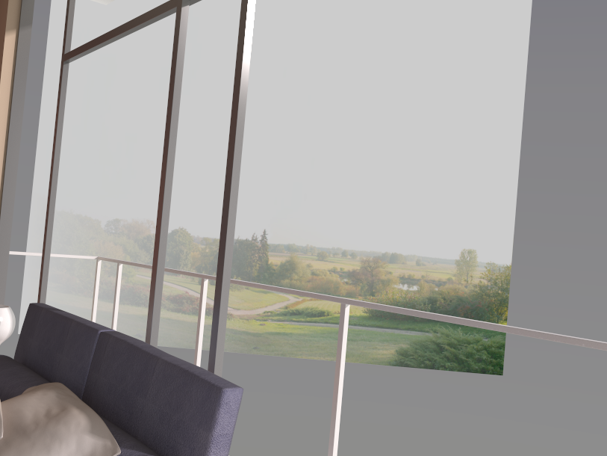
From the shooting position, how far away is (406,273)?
21.8 metres

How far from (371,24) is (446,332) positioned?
10523 mm

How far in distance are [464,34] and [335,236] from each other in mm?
8003

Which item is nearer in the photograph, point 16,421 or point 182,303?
point 16,421

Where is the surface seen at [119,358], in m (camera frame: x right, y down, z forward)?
(-0.59, 0.42, 2.16)

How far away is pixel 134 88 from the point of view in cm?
2223

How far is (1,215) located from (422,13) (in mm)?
19414

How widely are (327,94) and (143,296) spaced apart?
9020 millimetres

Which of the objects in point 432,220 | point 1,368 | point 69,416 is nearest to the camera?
point 69,416

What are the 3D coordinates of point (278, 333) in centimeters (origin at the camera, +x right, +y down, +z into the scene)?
(-83, 348, 2183)

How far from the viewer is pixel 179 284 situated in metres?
22.0

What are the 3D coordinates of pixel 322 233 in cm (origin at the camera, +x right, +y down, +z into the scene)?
(62, 18, 2190)

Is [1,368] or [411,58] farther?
[411,58]

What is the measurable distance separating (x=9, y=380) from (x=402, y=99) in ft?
67.6

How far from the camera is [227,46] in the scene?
22196 mm

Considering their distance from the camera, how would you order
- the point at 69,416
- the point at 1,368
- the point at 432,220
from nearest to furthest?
the point at 69,416
the point at 1,368
the point at 432,220

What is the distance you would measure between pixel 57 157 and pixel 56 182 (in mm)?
165

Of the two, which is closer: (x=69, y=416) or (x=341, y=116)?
(x=69, y=416)

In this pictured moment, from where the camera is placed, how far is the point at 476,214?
71.4ft

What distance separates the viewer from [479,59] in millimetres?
21928

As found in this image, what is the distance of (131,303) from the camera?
22005mm

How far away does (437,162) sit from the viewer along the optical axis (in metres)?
21.9

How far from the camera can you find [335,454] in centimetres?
309
